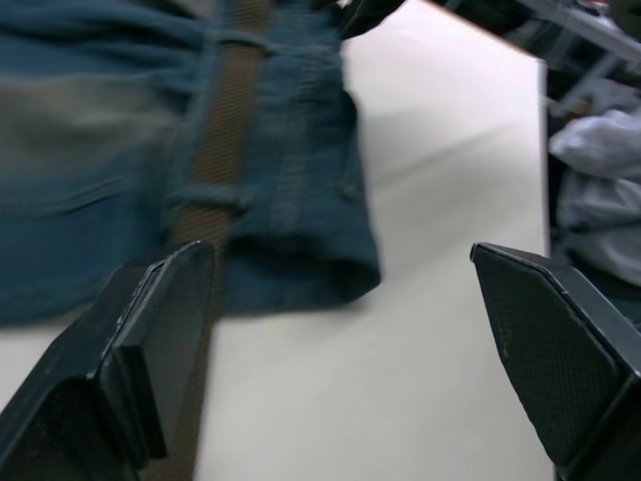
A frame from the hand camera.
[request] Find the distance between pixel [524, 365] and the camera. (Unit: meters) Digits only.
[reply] 0.078
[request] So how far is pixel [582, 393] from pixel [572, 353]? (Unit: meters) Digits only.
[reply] 0.006
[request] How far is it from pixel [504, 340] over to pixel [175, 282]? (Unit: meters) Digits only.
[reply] 0.070
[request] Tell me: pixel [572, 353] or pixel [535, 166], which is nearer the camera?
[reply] pixel [572, 353]
